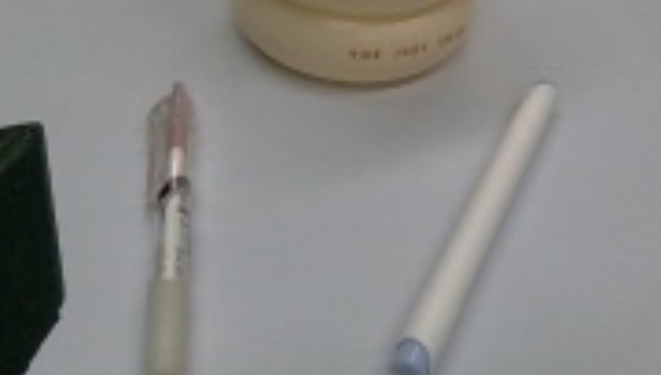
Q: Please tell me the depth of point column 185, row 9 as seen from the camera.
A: 35.1 cm
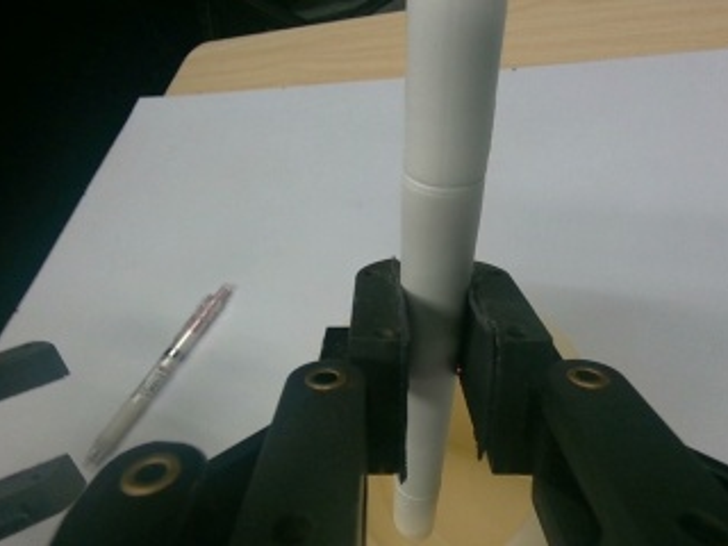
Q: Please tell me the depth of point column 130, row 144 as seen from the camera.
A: 50.0 cm
